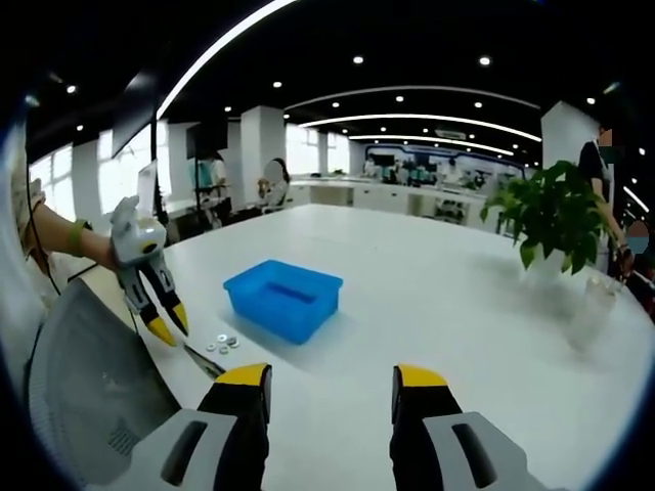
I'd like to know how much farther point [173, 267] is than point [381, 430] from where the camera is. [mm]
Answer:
336
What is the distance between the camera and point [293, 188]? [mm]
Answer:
3373
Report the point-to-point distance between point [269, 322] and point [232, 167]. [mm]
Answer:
4823
